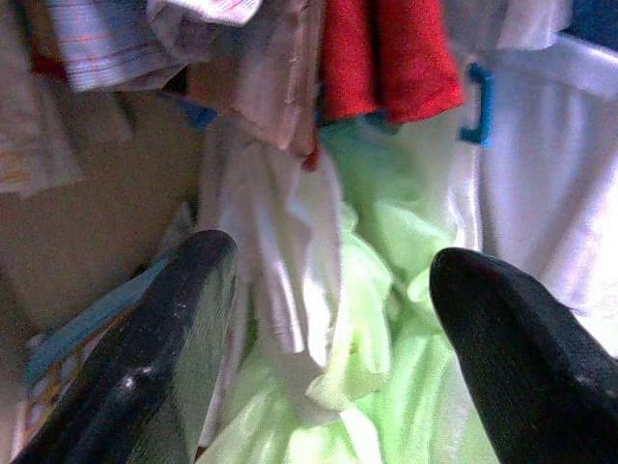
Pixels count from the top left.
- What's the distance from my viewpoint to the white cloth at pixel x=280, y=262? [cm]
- 25.1 centimetres
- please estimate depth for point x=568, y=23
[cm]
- 27.0 centimetres
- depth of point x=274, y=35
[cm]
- 16.4 centimetres
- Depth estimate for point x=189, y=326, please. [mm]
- 64 millimetres
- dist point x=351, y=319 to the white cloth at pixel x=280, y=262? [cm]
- 5.7 centimetres
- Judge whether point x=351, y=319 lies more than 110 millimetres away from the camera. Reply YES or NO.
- YES
